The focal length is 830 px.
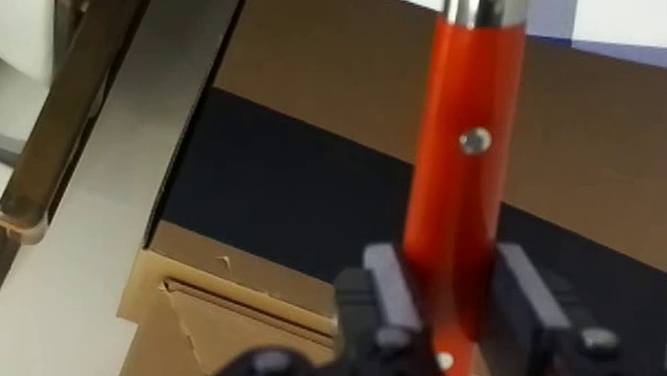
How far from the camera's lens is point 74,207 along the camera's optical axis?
100.4cm

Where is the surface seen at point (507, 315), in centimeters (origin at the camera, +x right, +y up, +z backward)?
(3.0, -2.2, -14.5)

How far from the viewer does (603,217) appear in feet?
2.930

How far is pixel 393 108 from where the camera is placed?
86.3 cm

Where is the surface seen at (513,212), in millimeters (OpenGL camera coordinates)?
(184, -25, -868)

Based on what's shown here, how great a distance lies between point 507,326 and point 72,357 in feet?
2.950

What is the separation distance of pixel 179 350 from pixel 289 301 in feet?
0.400

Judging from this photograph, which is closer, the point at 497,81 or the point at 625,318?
the point at 497,81

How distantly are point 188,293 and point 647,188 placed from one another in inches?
19.65

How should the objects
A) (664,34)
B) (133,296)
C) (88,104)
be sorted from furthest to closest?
(133,296)
(88,104)
(664,34)

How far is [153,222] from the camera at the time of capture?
798 mm

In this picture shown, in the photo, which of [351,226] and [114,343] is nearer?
[351,226]

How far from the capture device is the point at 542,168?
2.915ft

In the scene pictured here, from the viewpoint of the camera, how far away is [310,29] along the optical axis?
85.9cm

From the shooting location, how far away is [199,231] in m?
0.779

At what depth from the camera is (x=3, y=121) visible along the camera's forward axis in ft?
3.361

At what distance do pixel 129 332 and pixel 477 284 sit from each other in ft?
2.896

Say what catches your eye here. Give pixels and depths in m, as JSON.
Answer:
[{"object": "handle", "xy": [466, 127], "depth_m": 0.144}]
